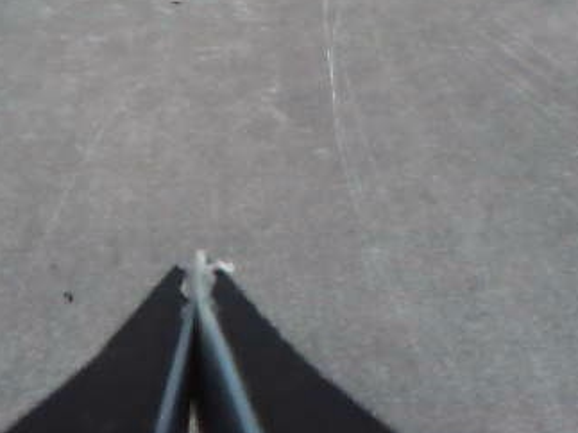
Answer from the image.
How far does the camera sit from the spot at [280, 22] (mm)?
approx. 476 mm
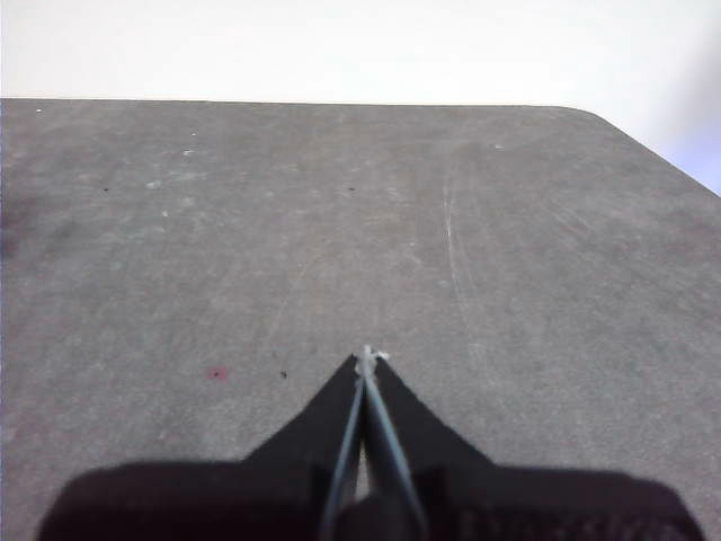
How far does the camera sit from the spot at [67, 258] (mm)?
approx. 373 mm
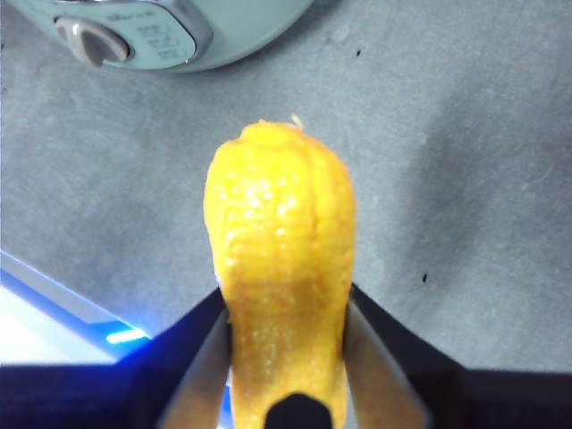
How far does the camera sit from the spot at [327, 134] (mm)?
approx. 298 mm
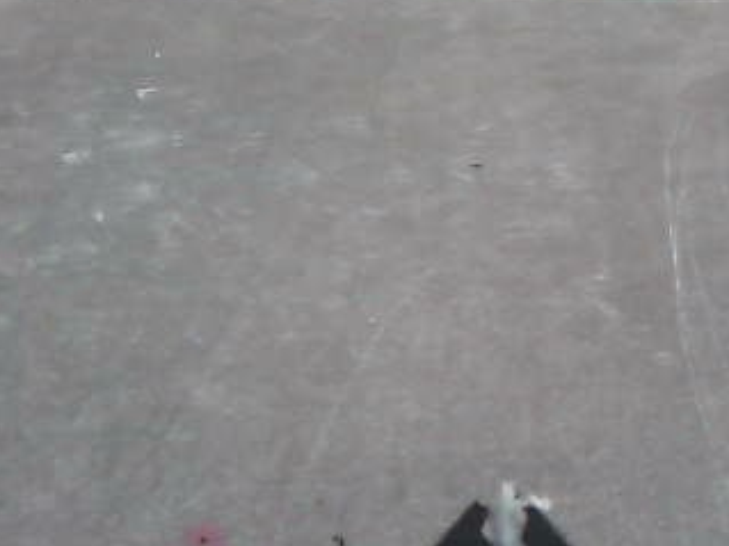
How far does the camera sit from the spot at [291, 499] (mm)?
approx. 307 mm
